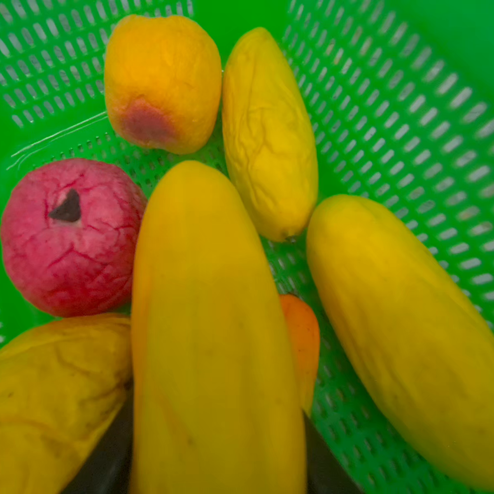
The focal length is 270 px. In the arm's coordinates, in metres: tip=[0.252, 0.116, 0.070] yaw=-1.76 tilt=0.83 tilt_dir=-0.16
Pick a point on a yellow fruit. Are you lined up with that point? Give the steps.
Yellow fruit: at (209, 308)
Where the gripper would land if lowered vertically: (204, 396)
Error right in the image ≈ 0.003 m
Error up in the image ≈ 0.024 m
Image right, in the arm's axes = (cos(yaw), sin(yaw)) = (cos(-1.76), sin(-1.76)) = (-0.188, -0.982)
Image up, in the arm's axes = (-sin(yaw), cos(yaw)) = (0.982, -0.188)
Move = error right · image right + error up · image up = 0.003 · (-0.188, -0.982) + 0.024 · (0.982, -0.188) = (0.023, -0.007) m
Goal = tip + move = (0.252, 0.116) + (0.023, -0.007) = (0.275, 0.109) m
Length of the move = √(0.023² + (-0.007)²) = 0.024 m
Lined up (within 0.02 m)? 0.024 ≥ 0.02, so no
